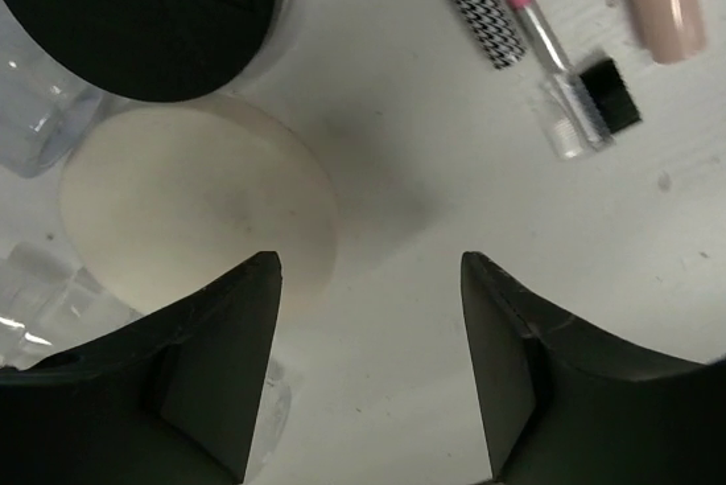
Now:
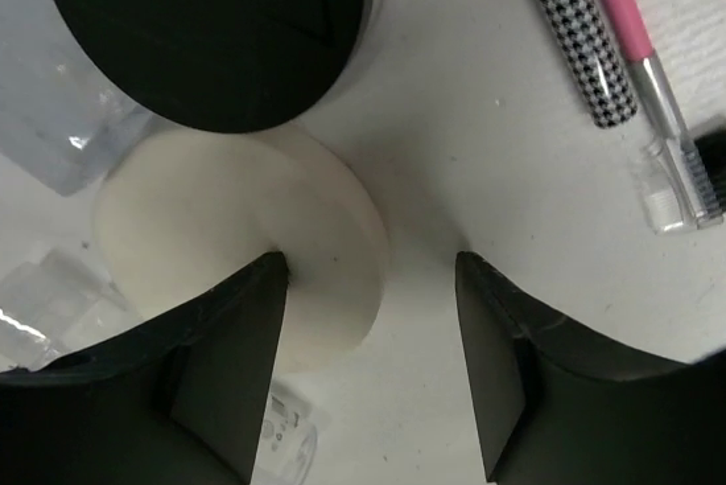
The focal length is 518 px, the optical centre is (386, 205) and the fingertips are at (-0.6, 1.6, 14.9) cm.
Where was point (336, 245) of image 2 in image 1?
[287, 201]
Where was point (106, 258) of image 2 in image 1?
[74, 244]
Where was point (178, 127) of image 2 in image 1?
[129, 106]
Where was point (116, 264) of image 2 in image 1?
[85, 249]
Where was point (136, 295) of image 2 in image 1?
[107, 277]
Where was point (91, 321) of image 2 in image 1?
[65, 309]
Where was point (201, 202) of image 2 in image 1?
[158, 176]
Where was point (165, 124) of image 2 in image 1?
[116, 106]
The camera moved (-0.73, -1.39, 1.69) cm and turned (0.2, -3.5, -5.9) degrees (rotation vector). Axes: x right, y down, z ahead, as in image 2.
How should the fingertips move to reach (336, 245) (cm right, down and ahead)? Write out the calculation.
Same point in image 1: (287, 201)
Lens distortion: small
Without the rotation = (287, 201) rotated by (-0.2, 3.5, 5.9) degrees = (320, 194)
Disparity in y = 194 - 245 = -51 px
Pixels from centre = 194 - 205 = -11 px
Depth = (focal length * move down - pixels from centre * move ahead) / disparity = (518 * (-1.39) - (-11) * 1.69) / (-51) = (-720.02 - (-18.59)) / (-51) = -701.43 / (-51) = 13.8 cm
Right of the camera = (x - centre x) * depth / focal length = (336 - 386) * 13.8 / 518 = -1.3 cm
Down from the camera = (y - centre y) * depth / focal length = (245 - 205) * 13.8 / 518 = 1.1 cm
From the fingertips = (right, down, depth) - fingertips = (-1.3, 1.1, 13.8) - (-0.6, 1.6, 14.9) = (-0.7, -0.5, -1.1) cm
Between the fingers? maybe
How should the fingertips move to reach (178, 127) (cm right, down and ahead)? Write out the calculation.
Same point in image 1: (129, 106)
Lens distortion: small
Without the rotation = (129, 106) rotated by (-0.2, 3.5, 5.9) degrees = (178, 87)
Disparity in y = 87 - 127 = -40 px
Pixels from centre = 87 - 205 = -118 px
Depth = (focal length * move down - pixels from centre * move ahead) / disparity = (518 * (-1.39) - (-118) * 1.69) / (-40) = (-720.02 - (-199.42)) / (-40) = -520.6 / (-40) = 13.0 cm
Right of the camera = (x - centre x) * depth / focal length = (178 - 386) * 13.0 / 518 = -5.2 cm
Down from the camera = (y - centre y) * depth / focal length = (127 - 205) * 13.0 / 518 = -2.0 cm
From the fingertips = (right, down, depth) - fingertips = (-5.2, -2.0, 13.0) - (-0.6, 1.6, 14.9) = (-4.6, -3.6, -1.9) cm
Between the fingers? no
